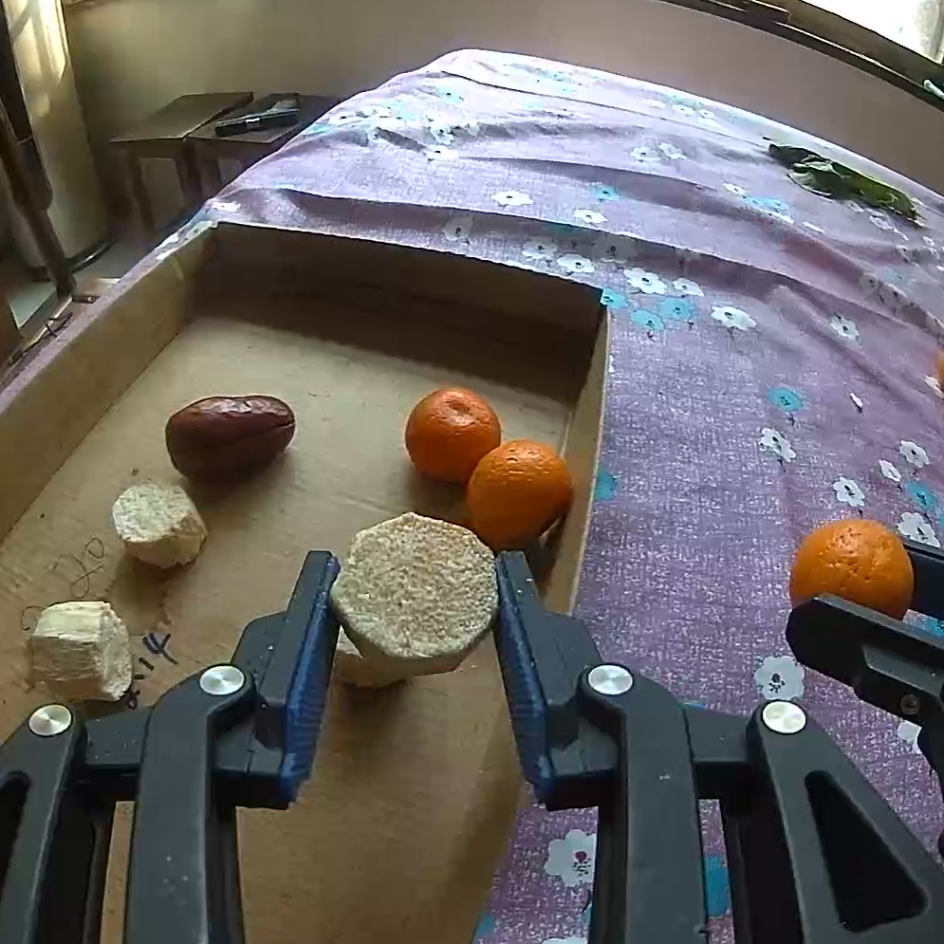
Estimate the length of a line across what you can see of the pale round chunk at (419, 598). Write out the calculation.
Physical size ≈ 3.2 cm
Endpoints: (331, 603), (497, 594)
Size in pixels = sqrt((497 - 331)^2 + (603 - 594)^2) = 166 px
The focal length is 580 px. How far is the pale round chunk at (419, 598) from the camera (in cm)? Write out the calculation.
Distance from the camera = focal length * physical size / size in pixels = 580 * 3.2 / 166 = 11.2 cm
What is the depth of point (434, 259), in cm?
26.0
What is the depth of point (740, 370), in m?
0.27
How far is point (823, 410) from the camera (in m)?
0.25
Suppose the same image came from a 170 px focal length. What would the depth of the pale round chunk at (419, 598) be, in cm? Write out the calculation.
Distance from the camera = focal length * physical size / size in pixels = 170 * 3.2 / 166 = 3.3 cm
